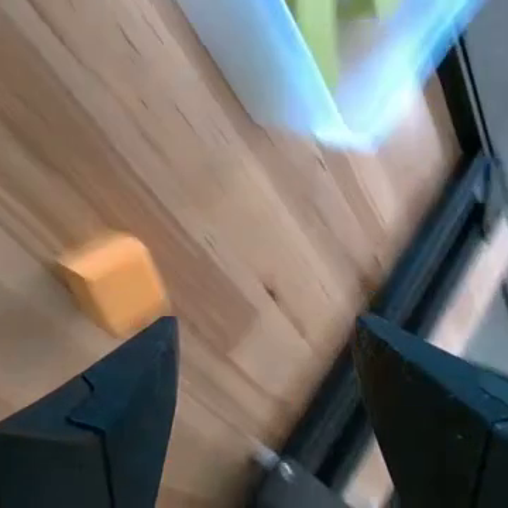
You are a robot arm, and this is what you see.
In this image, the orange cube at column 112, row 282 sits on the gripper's left.
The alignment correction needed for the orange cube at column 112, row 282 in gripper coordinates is 5.9 centimeters to the left and 2.1 centimeters down.
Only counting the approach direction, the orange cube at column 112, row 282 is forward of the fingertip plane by 7.7 centimeters.
